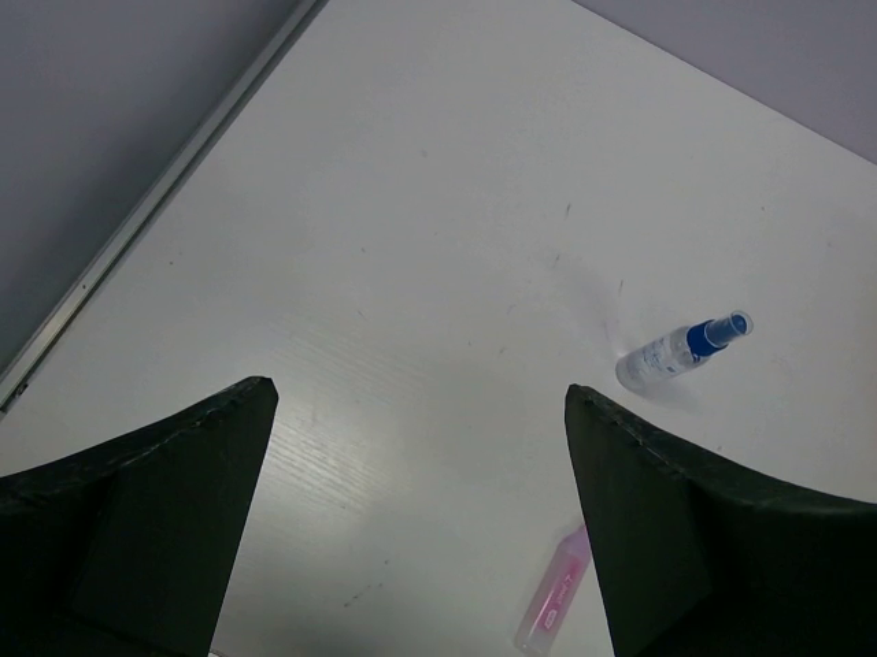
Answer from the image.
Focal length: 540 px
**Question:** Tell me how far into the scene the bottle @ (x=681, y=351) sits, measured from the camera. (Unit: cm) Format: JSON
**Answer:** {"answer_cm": 37.7}

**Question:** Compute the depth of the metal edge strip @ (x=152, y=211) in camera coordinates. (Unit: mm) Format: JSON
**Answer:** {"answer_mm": 424}

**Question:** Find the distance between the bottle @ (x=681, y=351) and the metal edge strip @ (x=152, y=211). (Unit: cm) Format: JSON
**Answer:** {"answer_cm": 41.5}

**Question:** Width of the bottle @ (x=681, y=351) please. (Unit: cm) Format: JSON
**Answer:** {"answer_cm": 3.1}

